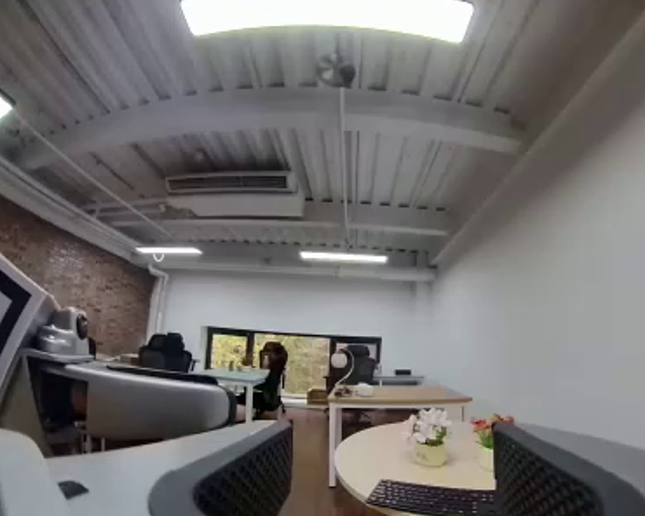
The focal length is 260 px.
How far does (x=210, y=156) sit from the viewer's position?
312.9 centimetres

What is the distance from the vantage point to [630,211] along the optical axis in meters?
0.770

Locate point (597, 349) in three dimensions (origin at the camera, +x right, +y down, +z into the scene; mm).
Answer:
(1523, 497, 915)

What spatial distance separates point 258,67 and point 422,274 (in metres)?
4.114

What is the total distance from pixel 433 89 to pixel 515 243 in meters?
1.505

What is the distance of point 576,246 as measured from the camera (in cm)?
118.3

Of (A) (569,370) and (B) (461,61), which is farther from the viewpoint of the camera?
(B) (461,61)

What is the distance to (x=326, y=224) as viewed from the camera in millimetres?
3711

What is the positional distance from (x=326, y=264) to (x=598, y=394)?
4.519 m

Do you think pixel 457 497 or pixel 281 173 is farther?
pixel 281 173

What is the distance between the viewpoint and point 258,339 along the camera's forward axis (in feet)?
18.281

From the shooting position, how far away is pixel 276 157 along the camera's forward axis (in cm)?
307.7

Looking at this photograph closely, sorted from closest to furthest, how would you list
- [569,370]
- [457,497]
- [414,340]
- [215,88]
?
1. [457,497]
2. [569,370]
3. [215,88]
4. [414,340]

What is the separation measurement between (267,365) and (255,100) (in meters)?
3.246

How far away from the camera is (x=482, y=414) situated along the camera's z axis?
2.210m

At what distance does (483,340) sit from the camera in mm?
2400

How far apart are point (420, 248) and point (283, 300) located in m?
3.103

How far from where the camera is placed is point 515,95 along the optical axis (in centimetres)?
159.8

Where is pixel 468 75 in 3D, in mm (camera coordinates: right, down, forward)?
(1011, -1432, 1610)

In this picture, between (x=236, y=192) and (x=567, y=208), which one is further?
(x=236, y=192)

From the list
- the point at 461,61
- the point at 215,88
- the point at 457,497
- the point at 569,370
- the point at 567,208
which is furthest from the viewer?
the point at 215,88

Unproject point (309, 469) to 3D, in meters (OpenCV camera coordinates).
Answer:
(-0.245, 2.147, 2.263)

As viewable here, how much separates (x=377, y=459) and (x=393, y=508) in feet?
1.283
